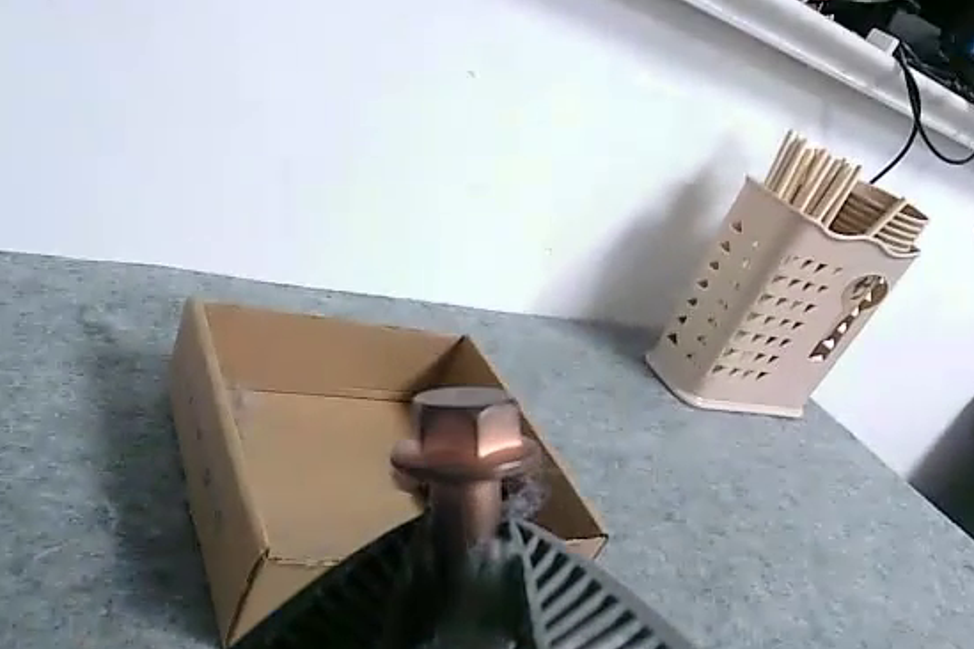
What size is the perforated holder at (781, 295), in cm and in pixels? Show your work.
Real size ≈ 15.2 cm
Opposite edges: (721, 409), (824, 229)
Size in pixels = √((824 − 721)² + (409 − 229)²) = 207 px
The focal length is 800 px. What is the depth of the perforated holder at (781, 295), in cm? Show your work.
Distance from the camera = focal length × real size ÷ size in pixels = 800 × 15.2 ÷ 207 = 58.7 cm
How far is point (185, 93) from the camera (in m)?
0.416
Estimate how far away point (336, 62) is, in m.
0.440
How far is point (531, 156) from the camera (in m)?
0.535
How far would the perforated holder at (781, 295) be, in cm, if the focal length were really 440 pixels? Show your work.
Distance from the camera = focal length × real size ÷ size in pixels = 440 × 15.2 ÷ 207 = 32.3 cm
